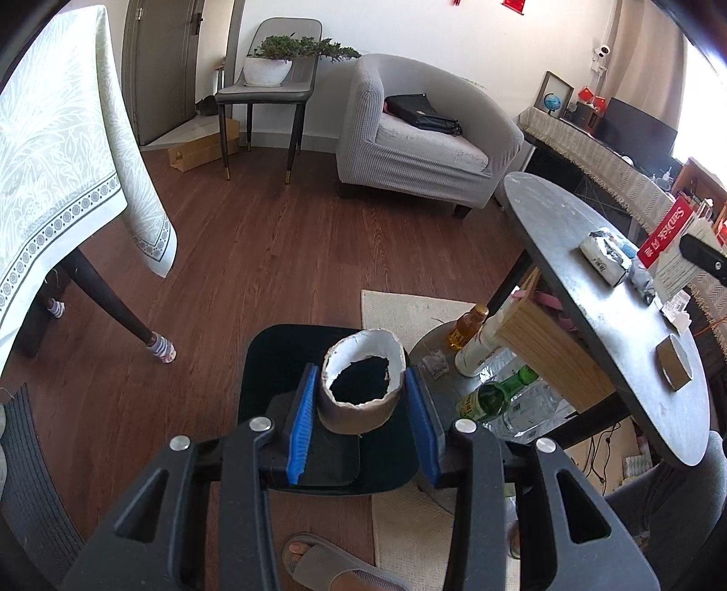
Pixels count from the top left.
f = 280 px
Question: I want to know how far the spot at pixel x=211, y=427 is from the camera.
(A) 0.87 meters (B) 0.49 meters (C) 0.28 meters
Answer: B

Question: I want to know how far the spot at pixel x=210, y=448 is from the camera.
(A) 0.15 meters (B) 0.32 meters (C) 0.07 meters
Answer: C

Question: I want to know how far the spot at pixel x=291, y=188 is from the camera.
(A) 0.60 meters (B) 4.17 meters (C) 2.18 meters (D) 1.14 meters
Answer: D

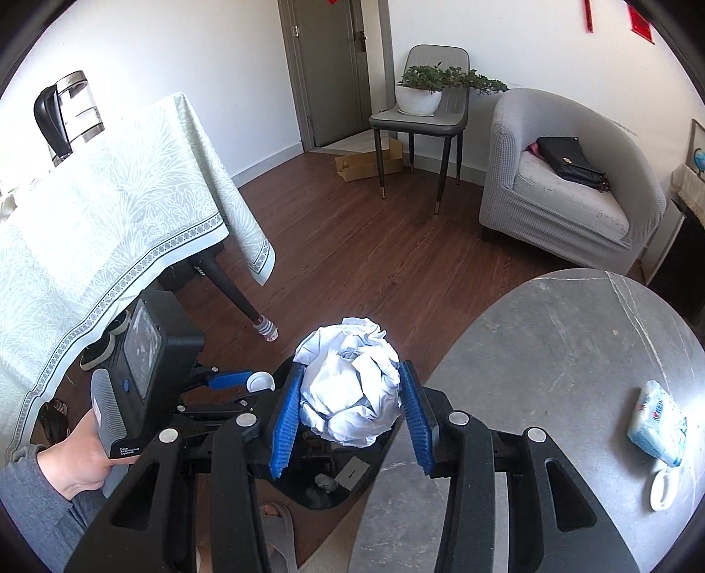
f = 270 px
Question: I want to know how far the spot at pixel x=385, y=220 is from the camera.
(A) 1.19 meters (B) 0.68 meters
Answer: A

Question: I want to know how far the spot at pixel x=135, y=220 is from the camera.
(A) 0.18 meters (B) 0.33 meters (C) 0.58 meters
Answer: B

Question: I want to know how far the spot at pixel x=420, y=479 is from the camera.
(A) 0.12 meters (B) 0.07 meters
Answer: A

